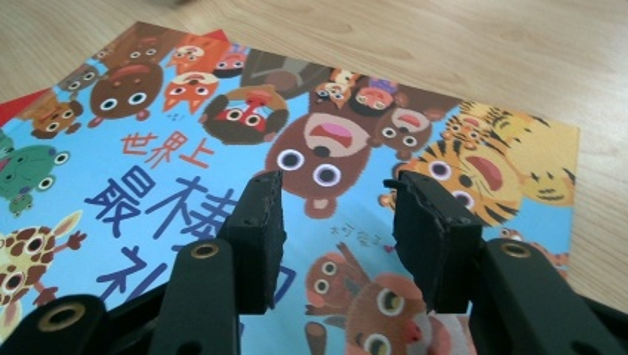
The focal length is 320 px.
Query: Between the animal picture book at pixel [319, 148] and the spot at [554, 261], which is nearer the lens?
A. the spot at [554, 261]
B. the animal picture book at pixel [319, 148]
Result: A. the spot at [554, 261]
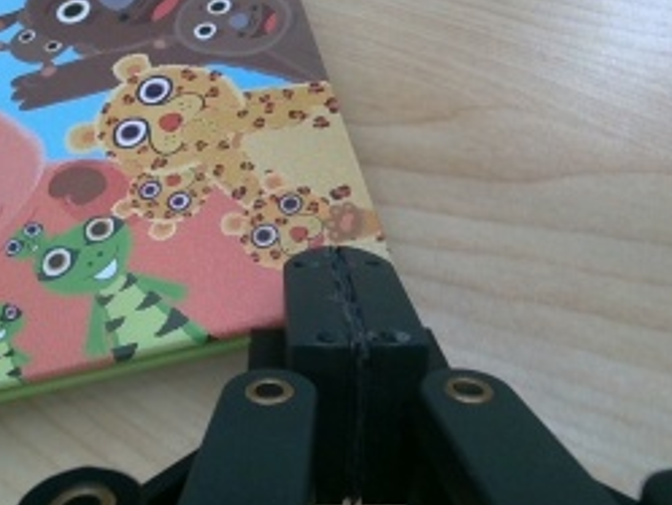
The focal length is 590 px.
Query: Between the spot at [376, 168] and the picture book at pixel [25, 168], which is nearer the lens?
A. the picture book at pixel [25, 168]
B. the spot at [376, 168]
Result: A. the picture book at pixel [25, 168]
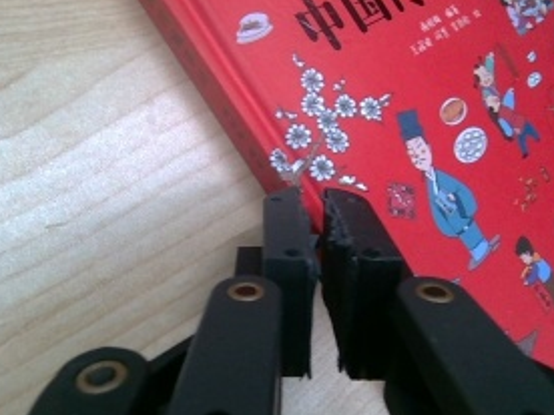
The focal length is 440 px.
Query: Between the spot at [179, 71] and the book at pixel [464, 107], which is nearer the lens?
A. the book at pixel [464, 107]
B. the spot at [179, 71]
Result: B. the spot at [179, 71]
